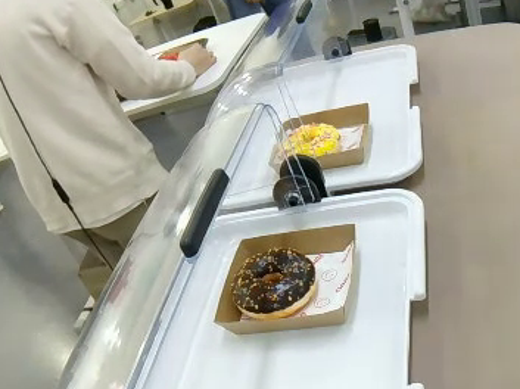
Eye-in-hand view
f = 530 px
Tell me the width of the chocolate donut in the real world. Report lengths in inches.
3.6

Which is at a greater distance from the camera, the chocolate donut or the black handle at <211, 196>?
chocolate donut

